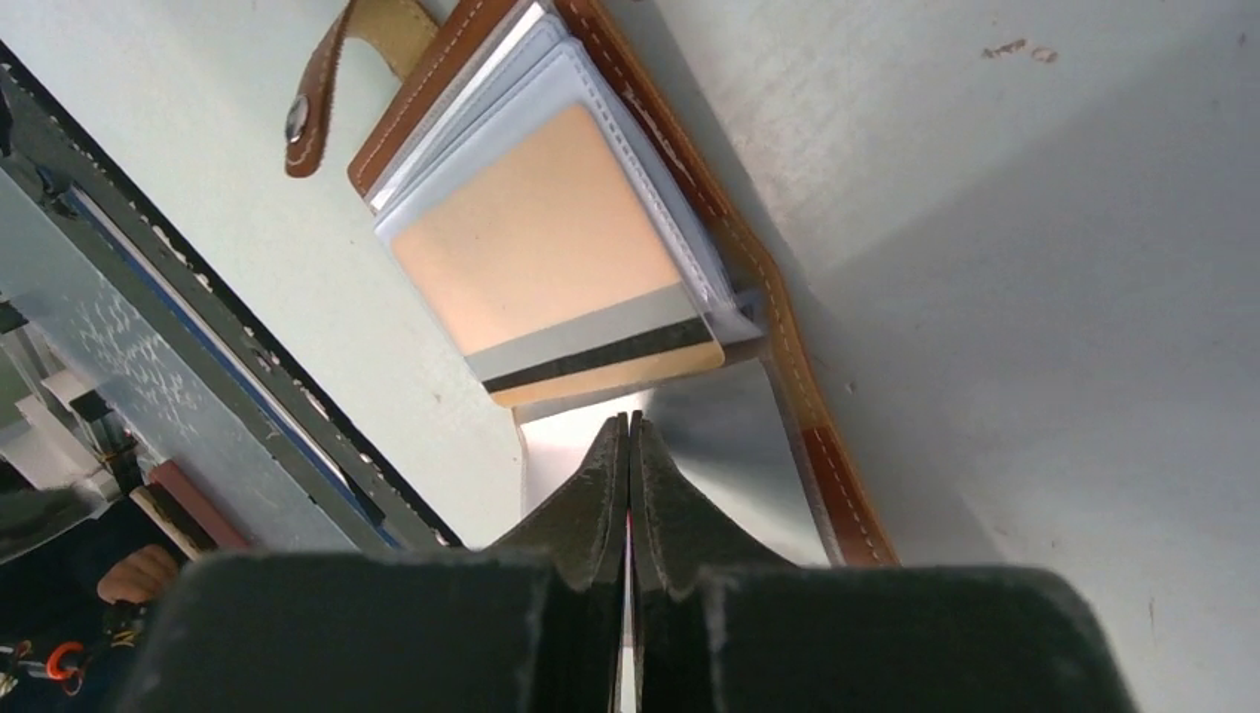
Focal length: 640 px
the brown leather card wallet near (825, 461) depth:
12.9cm
